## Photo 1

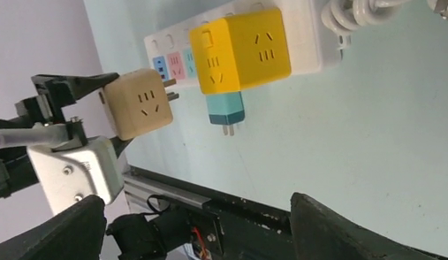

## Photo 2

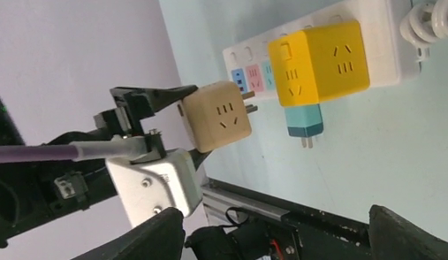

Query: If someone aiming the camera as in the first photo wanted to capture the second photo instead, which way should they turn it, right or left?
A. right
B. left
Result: B
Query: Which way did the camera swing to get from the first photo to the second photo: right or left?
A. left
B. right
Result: A
